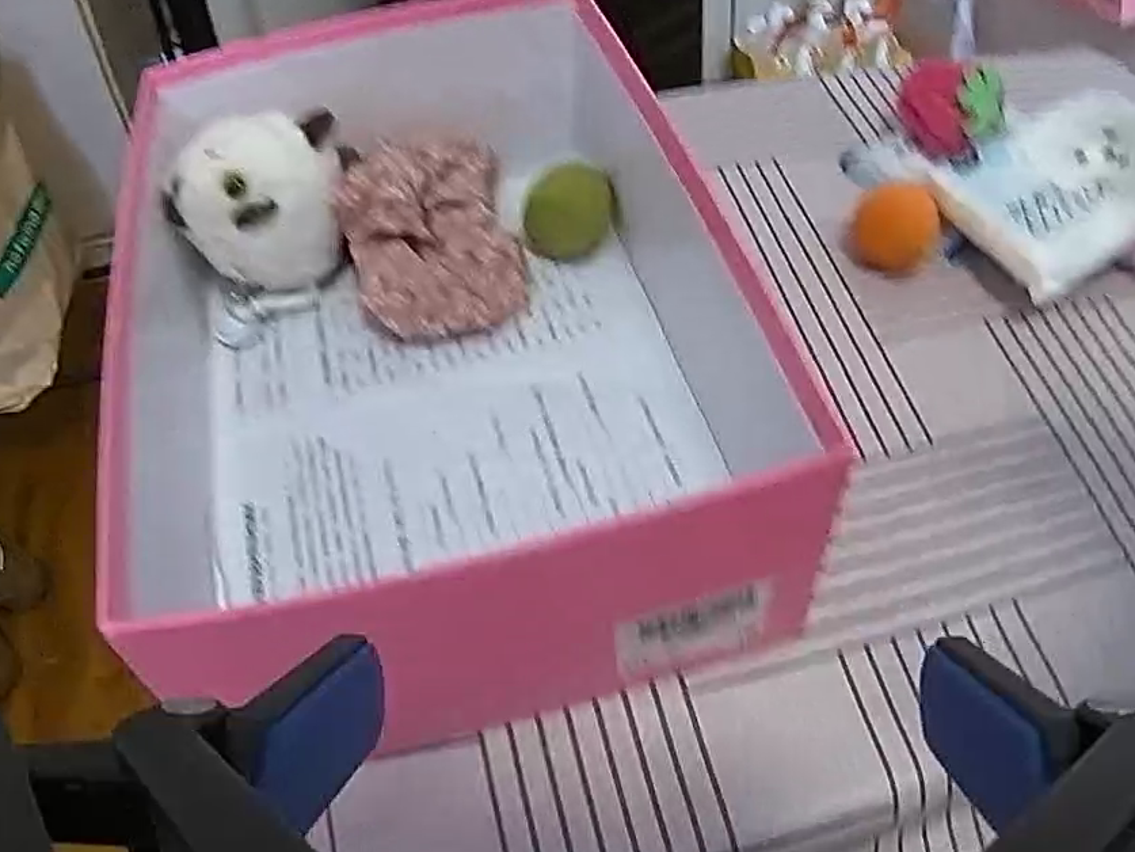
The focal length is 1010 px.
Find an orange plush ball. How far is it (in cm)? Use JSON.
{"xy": [895, 225], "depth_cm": 44.1}
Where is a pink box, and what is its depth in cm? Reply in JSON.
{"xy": [541, 623], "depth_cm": 27.2}
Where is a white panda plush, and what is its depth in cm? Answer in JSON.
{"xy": [247, 194], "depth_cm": 38.2}
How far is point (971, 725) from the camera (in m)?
0.128
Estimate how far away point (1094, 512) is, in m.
0.376
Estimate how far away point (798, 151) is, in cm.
52.3
